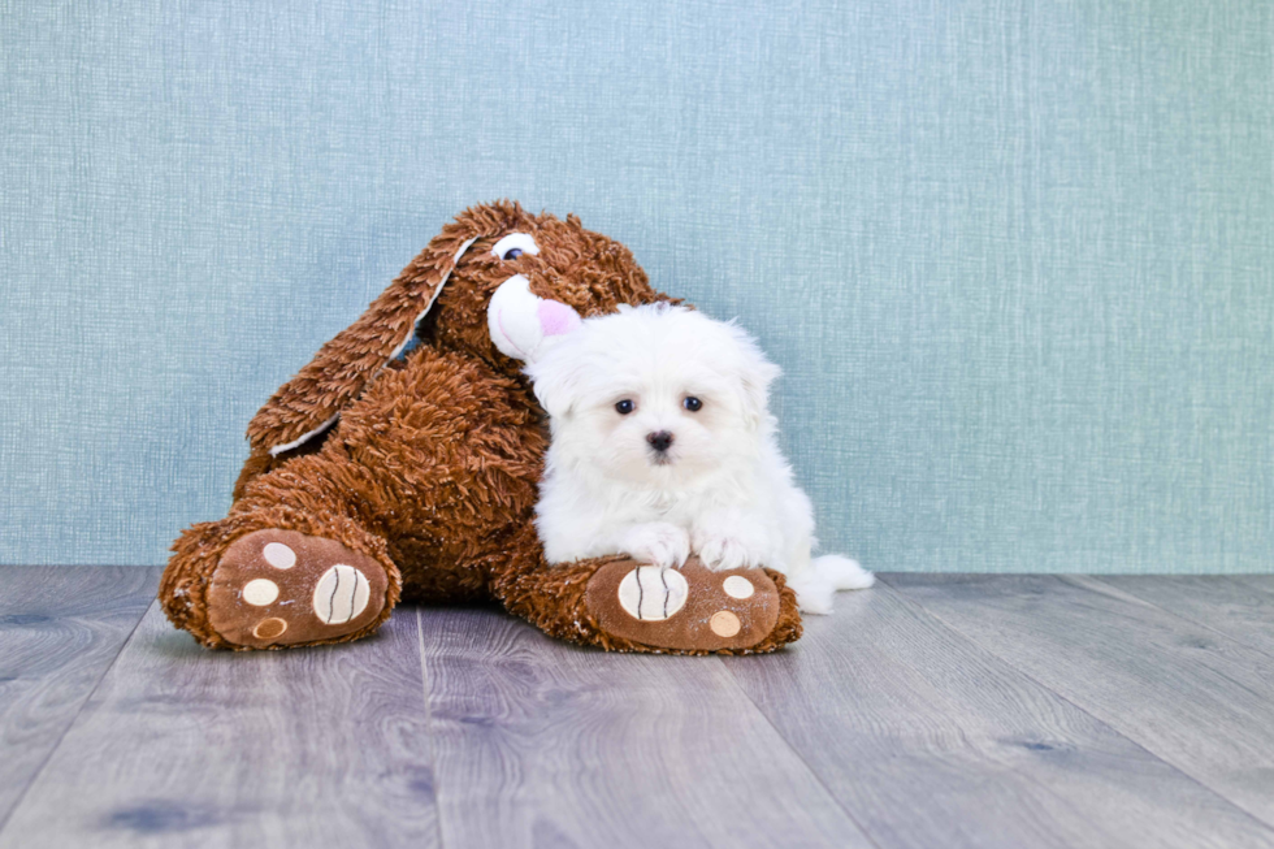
Depth estimate for the brown stuffed bunny, please. A rough figure will do. Use a full sentence. In this image, the depth of the brown stuffed bunny is roughly 101cm.
